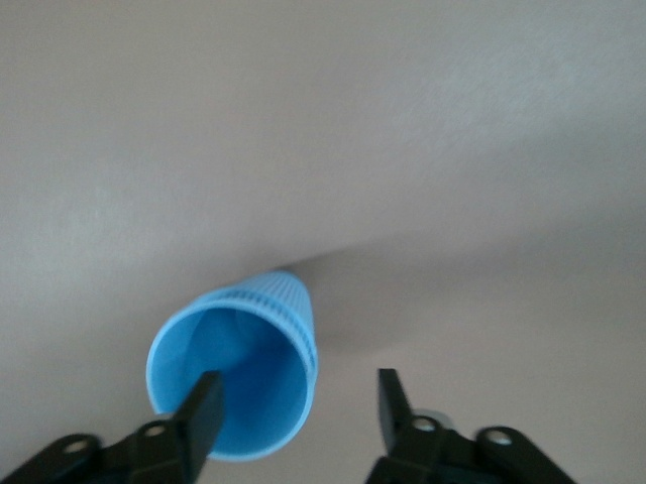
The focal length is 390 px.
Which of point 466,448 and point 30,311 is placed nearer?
point 466,448

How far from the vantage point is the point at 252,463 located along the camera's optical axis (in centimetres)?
33.9

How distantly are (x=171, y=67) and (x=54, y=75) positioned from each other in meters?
0.091

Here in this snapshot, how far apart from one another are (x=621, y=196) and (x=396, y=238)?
0.167 metres

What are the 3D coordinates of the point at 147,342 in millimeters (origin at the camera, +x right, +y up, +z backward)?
(-149, -83, -325)

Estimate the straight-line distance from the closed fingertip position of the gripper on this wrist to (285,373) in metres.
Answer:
0.099

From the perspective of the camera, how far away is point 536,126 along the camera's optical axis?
28.1 centimetres

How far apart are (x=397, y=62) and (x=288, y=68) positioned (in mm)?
79

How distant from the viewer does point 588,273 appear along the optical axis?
0.971ft

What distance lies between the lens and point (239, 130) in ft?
0.960

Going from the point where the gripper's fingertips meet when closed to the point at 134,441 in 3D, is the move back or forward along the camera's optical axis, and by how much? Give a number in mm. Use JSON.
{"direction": "back", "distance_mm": 56}

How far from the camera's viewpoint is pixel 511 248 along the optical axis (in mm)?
297

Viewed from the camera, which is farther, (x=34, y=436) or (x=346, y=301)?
(x=34, y=436)

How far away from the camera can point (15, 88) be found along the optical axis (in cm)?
29.6

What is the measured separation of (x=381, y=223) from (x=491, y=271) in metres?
0.093

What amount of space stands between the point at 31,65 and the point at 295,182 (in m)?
0.218

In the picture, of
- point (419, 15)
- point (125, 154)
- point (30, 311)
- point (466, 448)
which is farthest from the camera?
point (30, 311)

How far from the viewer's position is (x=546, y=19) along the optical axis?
26.9cm

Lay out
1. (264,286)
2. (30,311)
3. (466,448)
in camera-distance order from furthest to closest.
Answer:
(30,311), (264,286), (466,448)

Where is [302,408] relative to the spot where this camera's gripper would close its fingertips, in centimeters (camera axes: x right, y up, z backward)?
(0.0, -1.8, -2.0)

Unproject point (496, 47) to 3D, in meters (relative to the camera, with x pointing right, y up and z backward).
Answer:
(0.121, 0.139, -0.274)

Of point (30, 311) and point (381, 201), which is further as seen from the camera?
point (30, 311)

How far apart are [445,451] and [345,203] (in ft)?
0.696

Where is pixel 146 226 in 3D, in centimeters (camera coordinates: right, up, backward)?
(-14.2, 1.4, -30.9)

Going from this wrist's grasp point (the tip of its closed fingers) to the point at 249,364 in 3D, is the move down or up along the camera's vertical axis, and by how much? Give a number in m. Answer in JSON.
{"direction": "down", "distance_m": 0.025}

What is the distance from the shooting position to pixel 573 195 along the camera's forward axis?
28.7 centimetres

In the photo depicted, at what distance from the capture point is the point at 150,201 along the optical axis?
30.5cm
